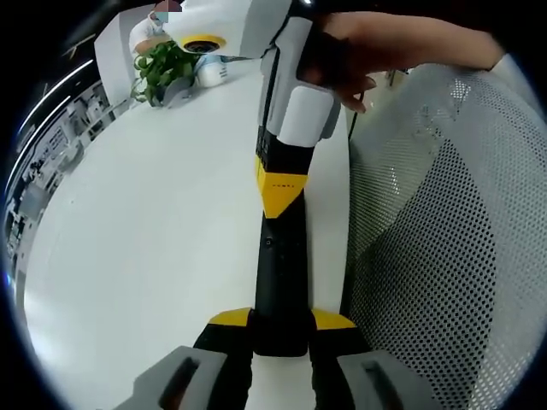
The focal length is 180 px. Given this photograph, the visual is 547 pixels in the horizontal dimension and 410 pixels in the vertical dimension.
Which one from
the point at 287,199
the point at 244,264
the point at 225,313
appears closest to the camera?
the point at 225,313

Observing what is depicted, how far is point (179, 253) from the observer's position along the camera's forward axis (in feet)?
0.510

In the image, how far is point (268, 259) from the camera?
0.132 meters

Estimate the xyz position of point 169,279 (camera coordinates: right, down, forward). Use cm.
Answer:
(-10.8, 5.8, 14.0)

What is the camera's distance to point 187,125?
1.001 ft

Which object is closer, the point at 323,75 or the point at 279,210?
the point at 323,75

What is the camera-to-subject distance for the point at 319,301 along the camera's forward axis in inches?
4.90

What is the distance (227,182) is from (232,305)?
0.137m

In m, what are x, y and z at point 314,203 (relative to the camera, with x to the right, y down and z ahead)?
(0.032, -0.015, 0.175)

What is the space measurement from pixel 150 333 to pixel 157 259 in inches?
3.09

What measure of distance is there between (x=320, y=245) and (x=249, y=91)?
1.522ft

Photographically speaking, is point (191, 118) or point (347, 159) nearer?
point (347, 159)

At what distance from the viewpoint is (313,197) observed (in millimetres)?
180

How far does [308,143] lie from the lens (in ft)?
0.277

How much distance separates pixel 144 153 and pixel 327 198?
352 millimetres

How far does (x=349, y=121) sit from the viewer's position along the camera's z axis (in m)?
0.275

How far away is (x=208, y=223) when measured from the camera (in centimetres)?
17.4

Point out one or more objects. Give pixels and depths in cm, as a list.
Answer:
- remote [279, 282]: 12.2 cm
